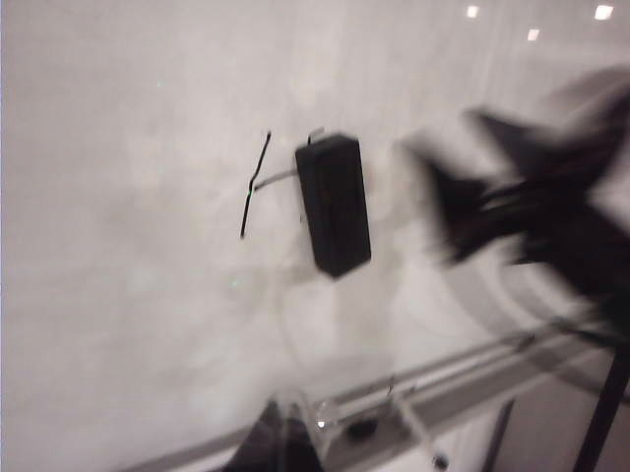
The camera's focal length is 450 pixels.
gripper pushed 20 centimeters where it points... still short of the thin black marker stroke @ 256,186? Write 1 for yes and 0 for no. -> 1
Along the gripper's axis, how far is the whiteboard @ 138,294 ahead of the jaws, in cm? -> Around 21 centimeters
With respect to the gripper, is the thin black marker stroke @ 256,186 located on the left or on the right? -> Left
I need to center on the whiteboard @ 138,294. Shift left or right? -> Left
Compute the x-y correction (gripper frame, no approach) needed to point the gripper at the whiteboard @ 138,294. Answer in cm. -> 13 centimeters left, 12 centimeters down
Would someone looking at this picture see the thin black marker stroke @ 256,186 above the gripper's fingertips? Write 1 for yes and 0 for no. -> 1
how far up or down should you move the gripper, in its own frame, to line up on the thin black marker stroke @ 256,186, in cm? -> 6 centimeters down
